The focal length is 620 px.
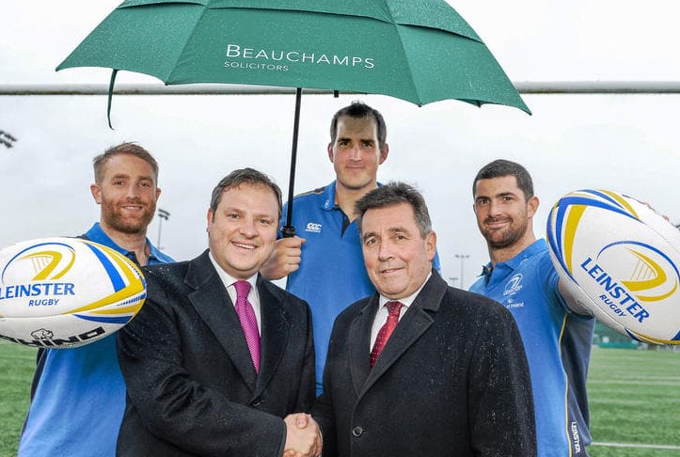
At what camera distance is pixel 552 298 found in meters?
2.69

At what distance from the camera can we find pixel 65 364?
2694mm

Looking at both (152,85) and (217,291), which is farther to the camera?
(152,85)

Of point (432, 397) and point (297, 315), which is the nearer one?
point (432, 397)

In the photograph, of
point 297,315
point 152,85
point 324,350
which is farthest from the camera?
point 152,85

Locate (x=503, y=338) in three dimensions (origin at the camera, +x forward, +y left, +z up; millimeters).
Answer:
(2013, -538, -363)

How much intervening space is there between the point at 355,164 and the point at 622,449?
749cm

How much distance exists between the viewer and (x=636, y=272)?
213 cm

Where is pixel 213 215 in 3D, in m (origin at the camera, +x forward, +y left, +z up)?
(2.32, 0.47, 0.05)

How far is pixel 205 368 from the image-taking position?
2.10m

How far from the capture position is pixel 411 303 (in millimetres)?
2176

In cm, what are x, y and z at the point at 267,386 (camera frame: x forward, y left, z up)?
(214, 25, -55)

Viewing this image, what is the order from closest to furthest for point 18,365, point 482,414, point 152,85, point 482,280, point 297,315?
1. point 482,414
2. point 297,315
3. point 482,280
4. point 152,85
5. point 18,365

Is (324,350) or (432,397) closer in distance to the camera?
(432,397)

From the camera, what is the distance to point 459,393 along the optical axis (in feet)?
6.57

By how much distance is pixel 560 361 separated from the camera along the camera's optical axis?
8.82 feet

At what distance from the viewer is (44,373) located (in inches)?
109

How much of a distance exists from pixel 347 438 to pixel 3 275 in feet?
4.30

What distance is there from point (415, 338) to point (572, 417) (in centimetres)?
113

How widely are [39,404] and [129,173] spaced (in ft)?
3.64

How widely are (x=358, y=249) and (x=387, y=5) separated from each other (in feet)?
3.83

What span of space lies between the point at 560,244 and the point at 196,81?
1.46m

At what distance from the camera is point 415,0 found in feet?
8.82
